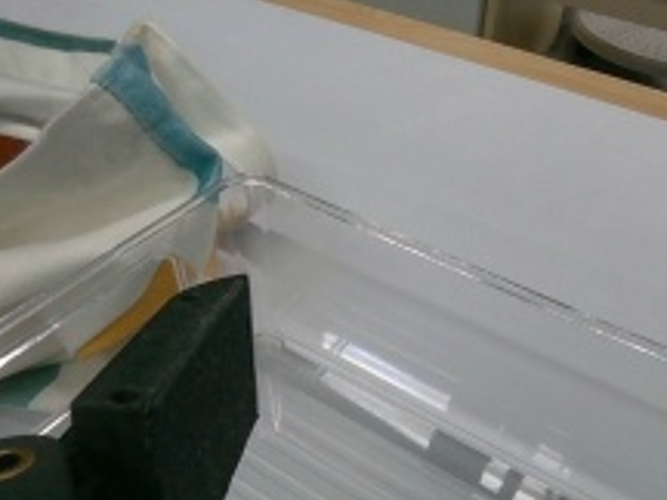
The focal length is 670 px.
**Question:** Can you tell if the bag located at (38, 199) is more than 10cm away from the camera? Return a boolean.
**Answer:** true

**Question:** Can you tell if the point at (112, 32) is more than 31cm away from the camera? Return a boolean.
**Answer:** true

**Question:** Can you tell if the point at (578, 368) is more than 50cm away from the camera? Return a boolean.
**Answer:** false

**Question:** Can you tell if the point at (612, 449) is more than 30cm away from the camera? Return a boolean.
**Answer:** false

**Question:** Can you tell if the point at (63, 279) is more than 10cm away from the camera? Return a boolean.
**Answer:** true

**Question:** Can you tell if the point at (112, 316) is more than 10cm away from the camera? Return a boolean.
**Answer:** true

